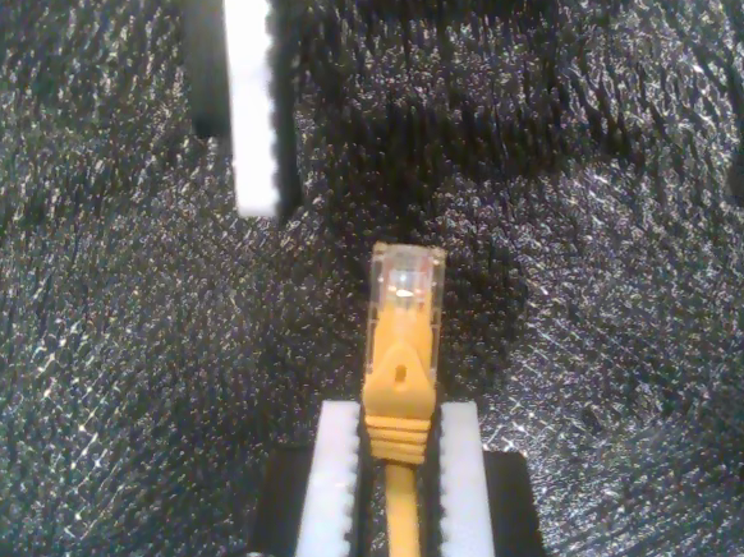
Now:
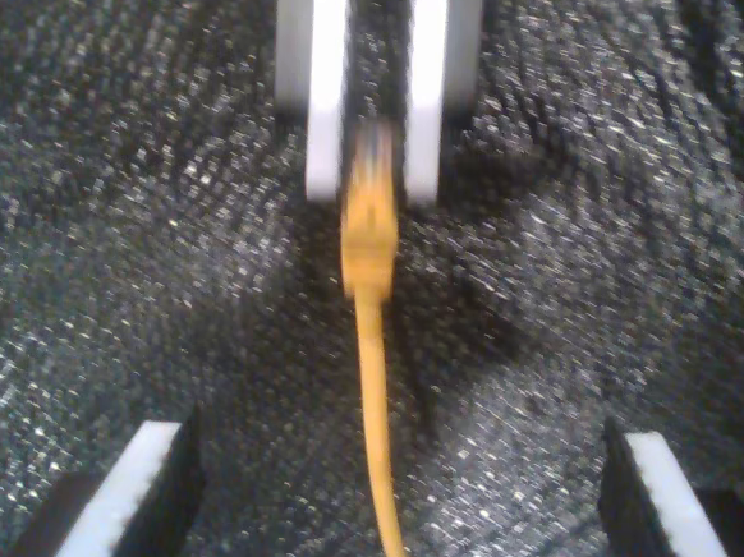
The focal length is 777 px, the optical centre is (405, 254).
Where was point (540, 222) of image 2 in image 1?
[600, 224]
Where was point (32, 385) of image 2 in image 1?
[73, 378]
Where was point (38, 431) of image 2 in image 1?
[79, 425]
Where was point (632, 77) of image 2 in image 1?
[705, 71]
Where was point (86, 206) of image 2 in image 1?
[129, 197]
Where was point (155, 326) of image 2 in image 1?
[198, 322]
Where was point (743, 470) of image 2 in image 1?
out of view
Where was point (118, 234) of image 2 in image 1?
[161, 227]
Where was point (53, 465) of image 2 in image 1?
[92, 461]
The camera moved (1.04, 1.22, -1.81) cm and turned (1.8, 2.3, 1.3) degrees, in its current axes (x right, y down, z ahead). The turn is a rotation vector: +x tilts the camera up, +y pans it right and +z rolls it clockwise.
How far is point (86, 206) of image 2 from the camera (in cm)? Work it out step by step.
Same point in image 1: (129, 197)
Lens distortion: small
With the camera's turn undone = (129, 197) rotated by (-1.8, -2.3, -1.3) degrees = (93, 228)
Shift in y = 228 − 206 = 22 px
Pixels from centre = 228 − 254 = -26 px
Depth = (focal length × move down − pixels from centre × move ahead) / shift = (777 × 1.22 − (-26) × (-1.81)) / 22 = (947.94 − 47.06) / 22 = 900.88 / 22 = 40.9 cm
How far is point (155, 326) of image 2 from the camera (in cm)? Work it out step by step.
Same point in image 1: (198, 322)
Lens distortion: small
With the camera's turn undone = (198, 322) rotated by (-1.8, -2.3, -1.3) degrees = (165, 353)
Shift in y = 353 − 326 = 27 px
Pixels from centre = 353 − 254 = 99 px
Depth = (focal length × move down − pixels from centre × move ahead) / shift = (777 × 1.22 − 99 × (-1.81)) / 27 = (947.94 − (-179.19)) / 27 = 1127.13 / 27 = 41.7 cm
